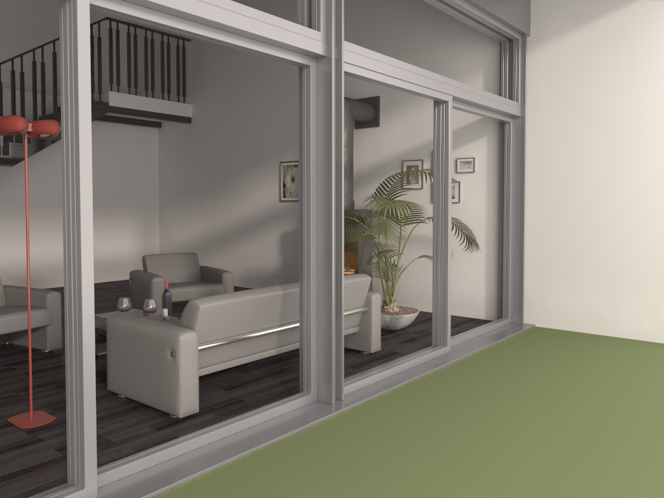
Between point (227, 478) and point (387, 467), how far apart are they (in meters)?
0.78

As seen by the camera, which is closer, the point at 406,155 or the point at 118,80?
the point at 406,155

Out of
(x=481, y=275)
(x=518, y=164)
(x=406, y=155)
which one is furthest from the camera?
(x=406, y=155)

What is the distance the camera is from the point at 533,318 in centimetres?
613

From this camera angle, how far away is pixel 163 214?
1037cm

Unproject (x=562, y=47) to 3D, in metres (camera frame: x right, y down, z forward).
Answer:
(2.35, -1.83, 5.86)

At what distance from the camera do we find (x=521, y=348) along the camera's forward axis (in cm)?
517

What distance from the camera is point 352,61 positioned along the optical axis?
3798mm

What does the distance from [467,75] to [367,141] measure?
1.55 metres

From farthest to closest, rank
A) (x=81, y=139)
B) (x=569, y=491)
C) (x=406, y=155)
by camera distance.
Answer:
(x=406, y=155) → (x=569, y=491) → (x=81, y=139)

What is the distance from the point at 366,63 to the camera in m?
3.92

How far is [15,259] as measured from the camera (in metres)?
8.57

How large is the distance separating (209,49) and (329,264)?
687 cm

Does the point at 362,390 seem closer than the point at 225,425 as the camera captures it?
No

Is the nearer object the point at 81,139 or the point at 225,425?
the point at 81,139

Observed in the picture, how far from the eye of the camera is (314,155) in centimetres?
365

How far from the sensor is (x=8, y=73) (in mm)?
9367

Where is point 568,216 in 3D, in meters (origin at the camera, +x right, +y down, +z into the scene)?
(2.41, -0.11, 5.87)

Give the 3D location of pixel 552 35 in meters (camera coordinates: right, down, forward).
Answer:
(2.27, -1.97, 5.92)

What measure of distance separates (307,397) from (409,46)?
4.81 meters

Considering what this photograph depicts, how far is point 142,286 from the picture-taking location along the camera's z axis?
623 centimetres

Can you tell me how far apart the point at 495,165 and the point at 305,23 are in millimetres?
3414

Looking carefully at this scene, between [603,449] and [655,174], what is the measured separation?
10.7ft
